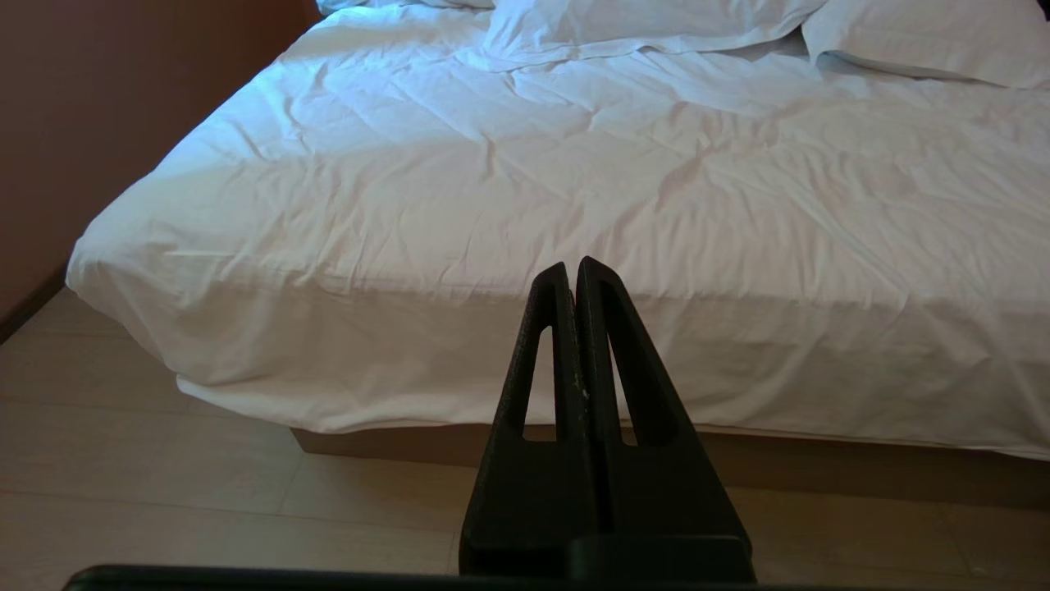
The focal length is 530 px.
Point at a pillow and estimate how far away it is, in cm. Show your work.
Location: (545, 31)
Edges: (486, 35), (786, 35)
Size in the image = 786 - 486 = 300 px
True size: about 60.5 cm
Distance = focal length * true size / size in the image = 530 * 60.5 / 300 = 106.9 cm
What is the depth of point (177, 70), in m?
1.890
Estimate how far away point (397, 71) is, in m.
1.048
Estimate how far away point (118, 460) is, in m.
1.204
